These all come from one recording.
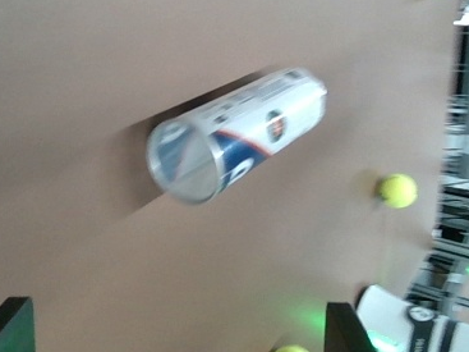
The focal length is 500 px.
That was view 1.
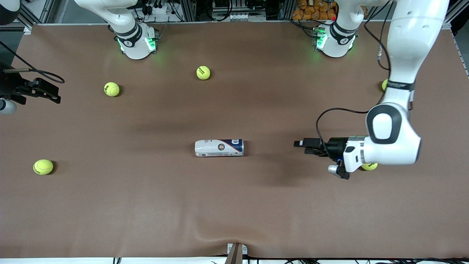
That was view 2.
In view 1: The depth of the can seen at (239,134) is 41.7 cm.
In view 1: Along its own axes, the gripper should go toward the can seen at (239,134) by 3.4 cm right and 4.6 cm up.
